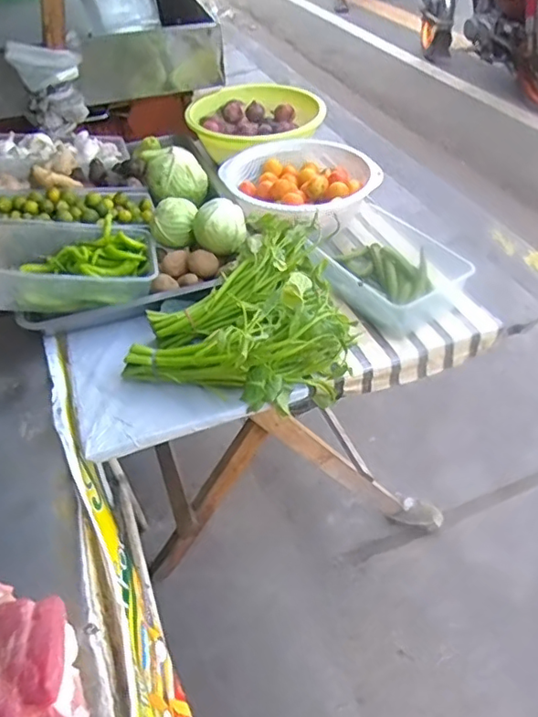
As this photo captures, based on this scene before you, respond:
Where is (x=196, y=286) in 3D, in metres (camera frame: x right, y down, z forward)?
(-0.111, -0.111, 0.880)

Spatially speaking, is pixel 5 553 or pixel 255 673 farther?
pixel 255 673

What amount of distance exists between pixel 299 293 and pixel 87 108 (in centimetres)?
74.6

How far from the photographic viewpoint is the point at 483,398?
168.4 cm

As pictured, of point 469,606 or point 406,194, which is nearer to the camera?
point 469,606

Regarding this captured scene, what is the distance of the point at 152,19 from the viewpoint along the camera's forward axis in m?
1.904

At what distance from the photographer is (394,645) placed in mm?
1254

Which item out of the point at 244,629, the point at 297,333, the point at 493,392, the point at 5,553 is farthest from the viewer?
the point at 493,392

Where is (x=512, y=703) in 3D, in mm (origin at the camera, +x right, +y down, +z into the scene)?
(491, 696, 1156)

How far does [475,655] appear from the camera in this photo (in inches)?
48.19

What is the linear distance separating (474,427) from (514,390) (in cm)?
16.9

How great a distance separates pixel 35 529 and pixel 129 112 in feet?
3.322

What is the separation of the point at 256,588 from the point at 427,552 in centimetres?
42.8

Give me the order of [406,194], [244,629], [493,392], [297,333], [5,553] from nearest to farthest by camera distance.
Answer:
[5,553] < [297,333] < [244,629] < [493,392] < [406,194]

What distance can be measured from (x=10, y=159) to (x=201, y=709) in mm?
1149

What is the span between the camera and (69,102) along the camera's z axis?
46.15 inches

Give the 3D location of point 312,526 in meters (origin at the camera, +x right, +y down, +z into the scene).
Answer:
(0.113, 0.433, 1.476)

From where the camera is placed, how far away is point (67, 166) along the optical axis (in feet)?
3.620

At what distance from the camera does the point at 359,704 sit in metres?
1.170

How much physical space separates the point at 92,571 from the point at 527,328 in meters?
1.719

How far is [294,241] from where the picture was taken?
2.981ft

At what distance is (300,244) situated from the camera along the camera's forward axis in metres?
0.920

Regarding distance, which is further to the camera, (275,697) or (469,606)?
(469,606)
